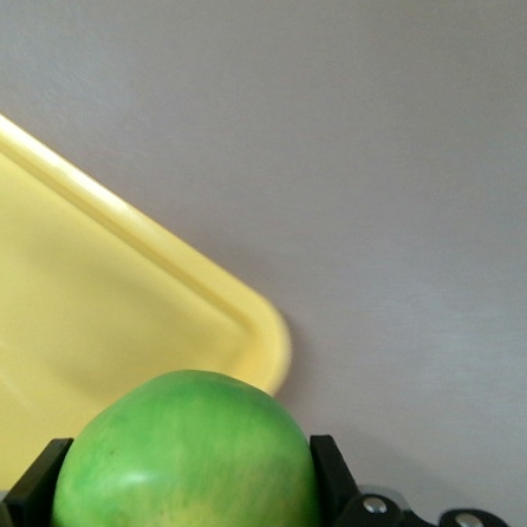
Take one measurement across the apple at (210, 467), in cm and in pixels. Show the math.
True size ≈ 7.1 cm
Opposite edges: (62, 467), (312, 467)
Size in pixels = 312 - 62 = 250 px
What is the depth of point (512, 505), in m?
0.263
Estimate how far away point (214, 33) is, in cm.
29.5
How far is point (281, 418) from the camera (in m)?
0.137
